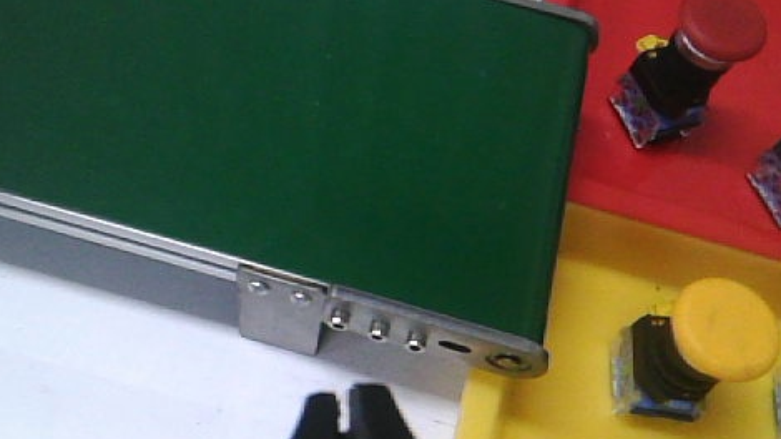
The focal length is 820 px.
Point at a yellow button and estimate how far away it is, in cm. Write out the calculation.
Pixel: (723, 328)
Edges: (672, 329), (776, 329)
Apparent size = 776 - 672 = 104 px
Physical size: about 3.6 cm
Distance = focal length * physical size / apparent size = 820 * 3.6 / 104 = 28.4 cm
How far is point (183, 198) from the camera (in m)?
0.296
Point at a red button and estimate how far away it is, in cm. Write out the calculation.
Pixel: (720, 20)
Edges: (680, 24), (765, 24)
Apparent size = 765 - 680 = 85 px
Physical size: about 3.6 cm
Distance = focal length * physical size / apparent size = 820 * 3.6 / 85 = 34.7 cm
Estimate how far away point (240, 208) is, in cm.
29.6
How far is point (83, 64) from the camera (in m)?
0.318
